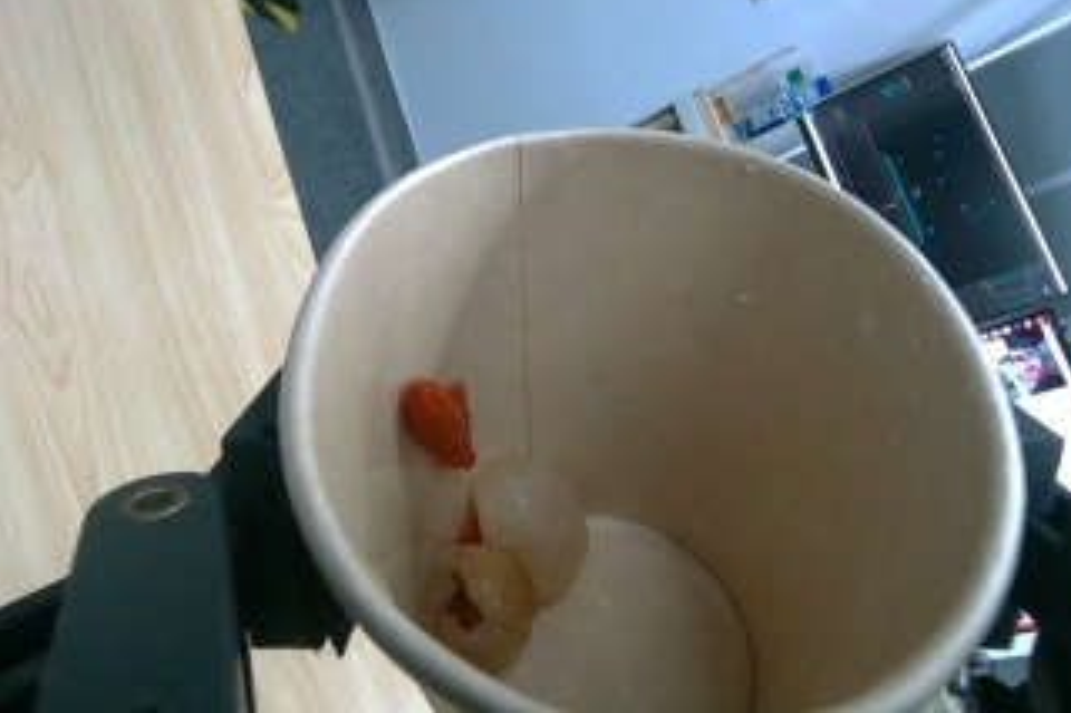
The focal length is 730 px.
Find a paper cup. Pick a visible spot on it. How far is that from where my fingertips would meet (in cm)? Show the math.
Where the fingertips would meet: at (601, 353), depth ≈ 11.2 cm
Paper cup: at (704, 339), depth ≈ 11.6 cm
Ahead = object depth - fingertip depth = 11.6 - 11.2 = 0.4 cm
Right of the fingertips ≈ 1.7 cm
Down from the fingertips ≈ -0.2 cm
Distance = sqrt(ahead^2 + right^2 + down^2) = sqrt(0.4^2 + 1.7^2 + (-0.2)^2) = 1.8 cm
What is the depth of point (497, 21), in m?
1.607
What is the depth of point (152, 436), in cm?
36.0
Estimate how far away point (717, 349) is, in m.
0.115
